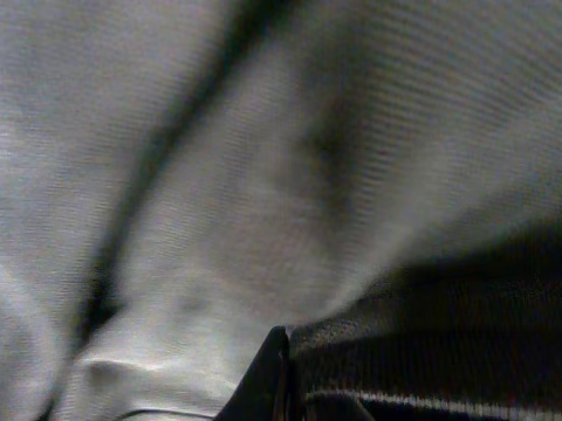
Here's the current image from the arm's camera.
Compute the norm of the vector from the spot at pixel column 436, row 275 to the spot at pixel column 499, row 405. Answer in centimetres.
3.5 cm
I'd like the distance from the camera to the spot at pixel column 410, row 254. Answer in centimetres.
9.6 cm
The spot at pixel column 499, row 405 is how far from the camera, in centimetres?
9.2 cm
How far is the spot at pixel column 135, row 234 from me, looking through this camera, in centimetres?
9.5 cm
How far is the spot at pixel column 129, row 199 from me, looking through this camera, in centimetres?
9.0 cm
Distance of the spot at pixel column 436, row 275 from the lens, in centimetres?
10.0 cm
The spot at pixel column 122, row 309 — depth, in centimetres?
10.8 cm
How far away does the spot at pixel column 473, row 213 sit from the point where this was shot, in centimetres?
9.0 cm
